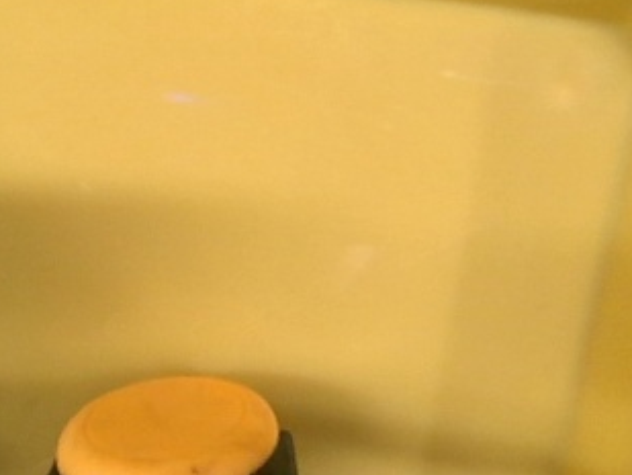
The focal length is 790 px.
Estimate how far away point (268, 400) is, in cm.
17.3
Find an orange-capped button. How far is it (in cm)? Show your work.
Location: (168, 451)
Endpoints: (58, 448), (275, 448)
Span in pixels = 275 - 58 = 217 px
Physical span ≈ 3.7 cm
Depth = focal length * physical span / span in pixels = 790 * 3.7 / 217 = 13.5 cm
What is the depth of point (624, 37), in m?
0.160
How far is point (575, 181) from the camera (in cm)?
16.6
